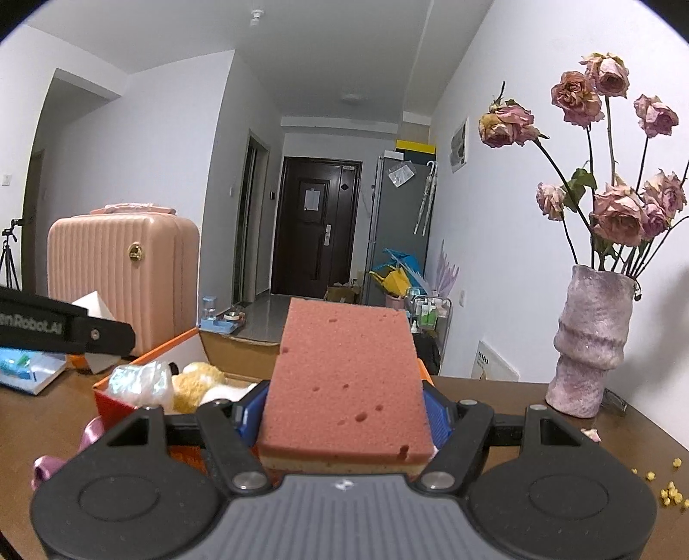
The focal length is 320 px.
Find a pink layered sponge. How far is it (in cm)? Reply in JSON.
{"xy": [345, 407], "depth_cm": 11.8}
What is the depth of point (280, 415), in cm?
11.2
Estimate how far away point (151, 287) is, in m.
0.409
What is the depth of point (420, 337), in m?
1.148
